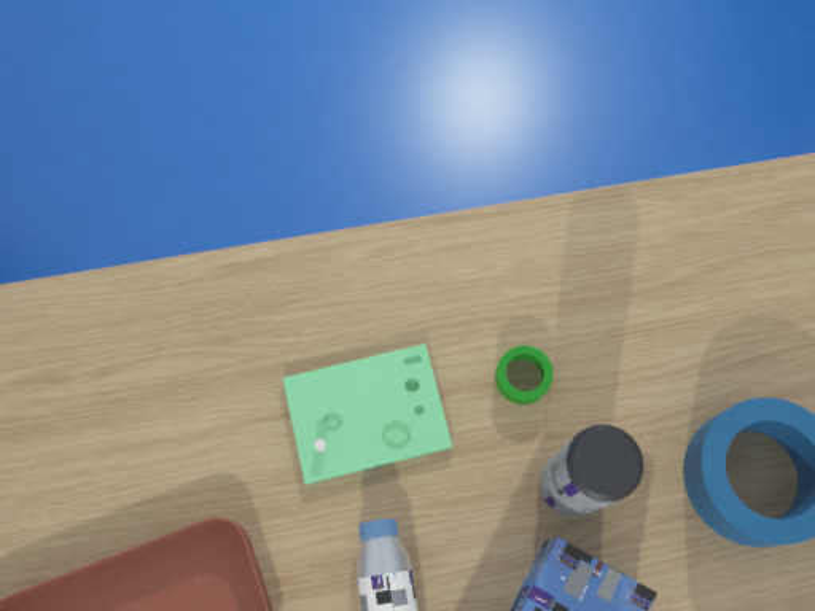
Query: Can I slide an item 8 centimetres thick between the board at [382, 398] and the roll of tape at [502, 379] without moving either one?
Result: No
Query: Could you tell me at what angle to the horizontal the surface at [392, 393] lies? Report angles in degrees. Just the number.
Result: 0
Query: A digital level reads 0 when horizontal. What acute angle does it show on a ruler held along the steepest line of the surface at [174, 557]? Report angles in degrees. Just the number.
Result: 0
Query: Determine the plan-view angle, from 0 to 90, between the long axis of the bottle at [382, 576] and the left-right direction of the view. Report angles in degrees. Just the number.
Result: 81
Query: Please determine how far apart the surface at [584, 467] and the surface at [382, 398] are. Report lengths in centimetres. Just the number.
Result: 20
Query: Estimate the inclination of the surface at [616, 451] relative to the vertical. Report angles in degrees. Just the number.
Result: 90
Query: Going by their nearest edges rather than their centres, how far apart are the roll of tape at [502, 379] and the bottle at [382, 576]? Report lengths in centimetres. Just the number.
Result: 14
